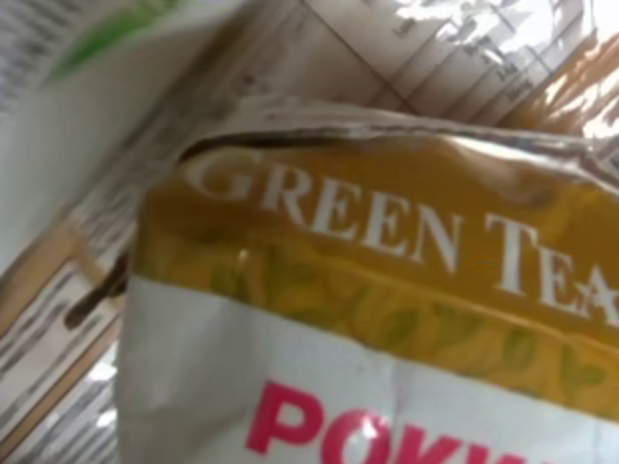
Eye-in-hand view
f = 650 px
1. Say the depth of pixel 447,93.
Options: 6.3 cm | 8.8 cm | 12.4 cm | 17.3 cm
8.8 cm
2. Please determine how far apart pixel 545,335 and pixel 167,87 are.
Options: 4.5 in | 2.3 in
2.3 in
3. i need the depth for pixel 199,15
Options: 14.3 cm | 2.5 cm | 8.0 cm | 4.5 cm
8.0 cm
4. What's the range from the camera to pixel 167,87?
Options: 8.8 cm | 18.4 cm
8.8 cm
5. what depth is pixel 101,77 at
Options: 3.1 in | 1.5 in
3.1 in
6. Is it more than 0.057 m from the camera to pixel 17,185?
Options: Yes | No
Yes
